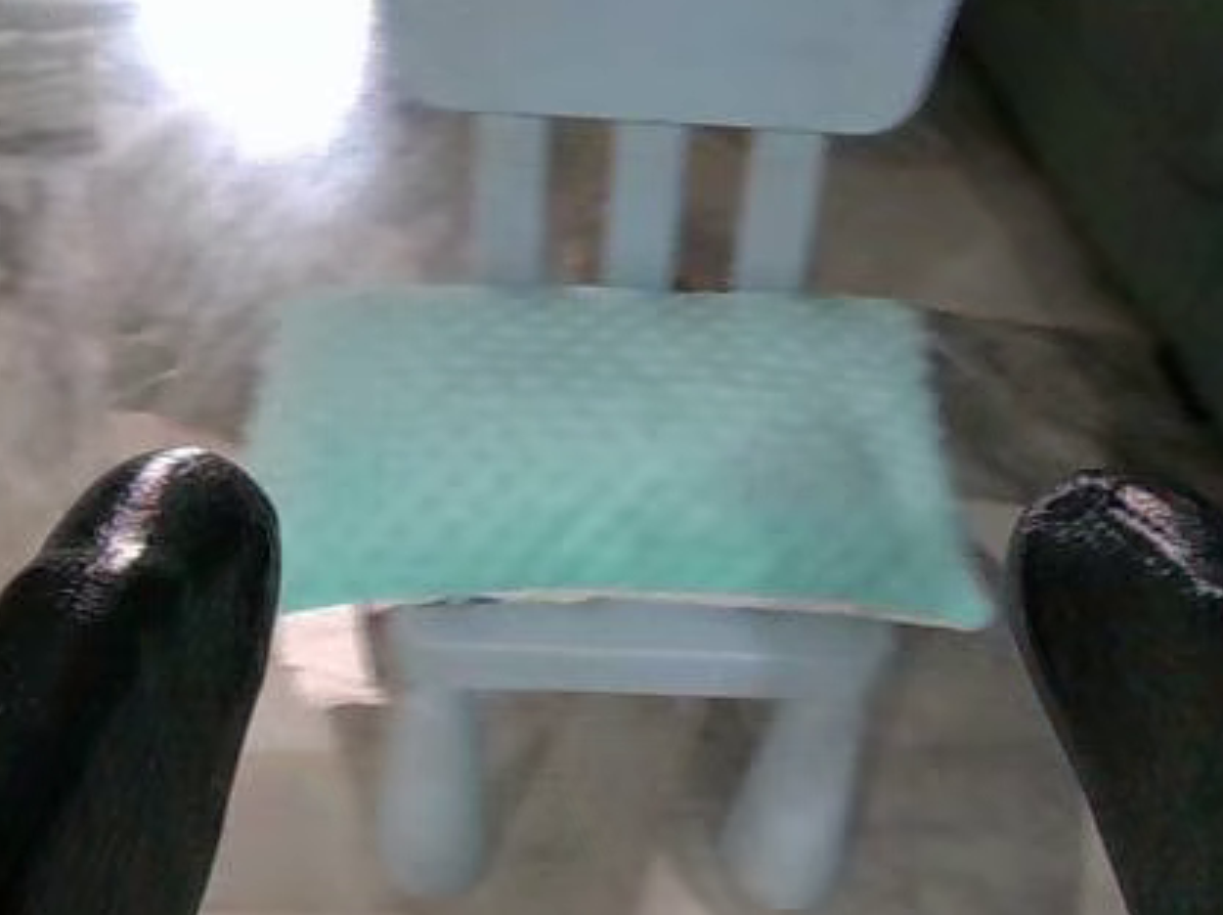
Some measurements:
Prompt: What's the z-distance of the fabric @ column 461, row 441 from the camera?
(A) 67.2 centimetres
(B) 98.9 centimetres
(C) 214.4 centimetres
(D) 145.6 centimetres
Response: A

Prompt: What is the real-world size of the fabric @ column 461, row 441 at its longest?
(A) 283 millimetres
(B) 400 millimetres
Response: B

